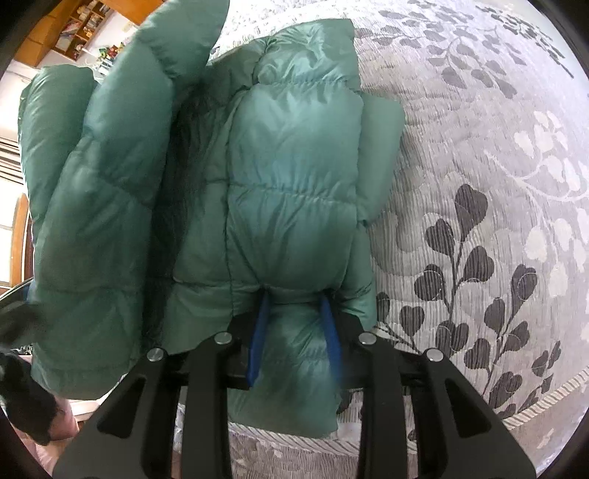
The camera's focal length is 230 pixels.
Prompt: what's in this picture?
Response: A green quilted puffer garment lies on a grey leaf-patterned fabric surface, with black gripper fingers with blue inner strips reaching over it.

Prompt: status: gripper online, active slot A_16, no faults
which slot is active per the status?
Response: The active slot is A_16.

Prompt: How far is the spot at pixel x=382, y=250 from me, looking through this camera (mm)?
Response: I'd say 129 mm.

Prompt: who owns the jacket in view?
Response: Can't tell who owns it from a photo.

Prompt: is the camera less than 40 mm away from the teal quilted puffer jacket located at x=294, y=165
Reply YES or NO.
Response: NO.

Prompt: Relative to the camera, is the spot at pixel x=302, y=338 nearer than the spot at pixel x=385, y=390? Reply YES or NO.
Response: NO.

